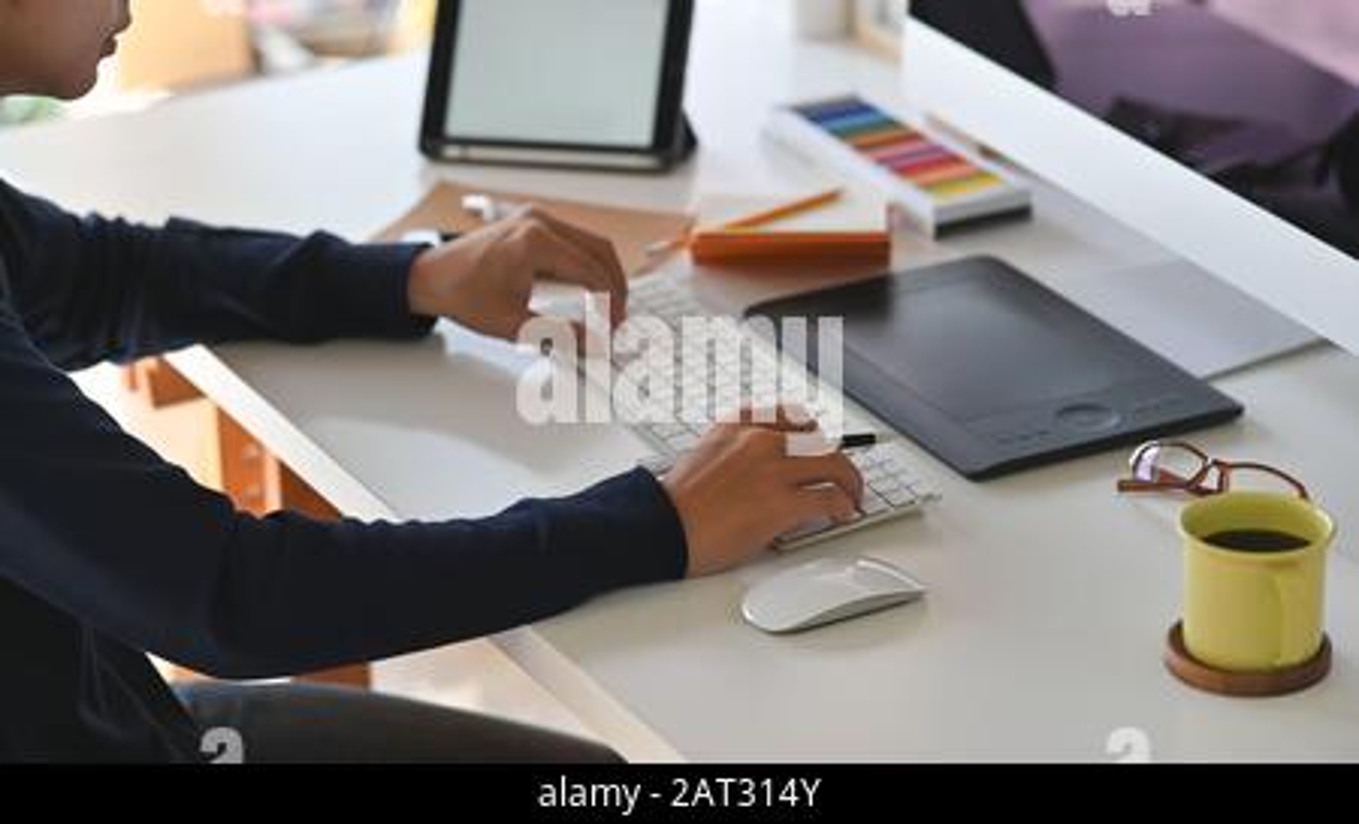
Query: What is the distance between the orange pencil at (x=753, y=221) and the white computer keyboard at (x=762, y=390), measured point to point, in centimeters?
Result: That's roughly 26 centimeters.
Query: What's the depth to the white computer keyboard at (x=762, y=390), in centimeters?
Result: The camera is 245 centimeters from the white computer keyboard at (x=762, y=390).
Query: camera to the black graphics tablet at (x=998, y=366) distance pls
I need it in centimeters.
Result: The depth is 246 centimeters.
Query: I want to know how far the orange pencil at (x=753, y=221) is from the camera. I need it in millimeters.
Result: About 2675 millimeters from the camera.
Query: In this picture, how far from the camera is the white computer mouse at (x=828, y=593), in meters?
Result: It's 2.20 meters away.
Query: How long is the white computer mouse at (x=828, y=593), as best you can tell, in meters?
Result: I'd say 0.10 meters.
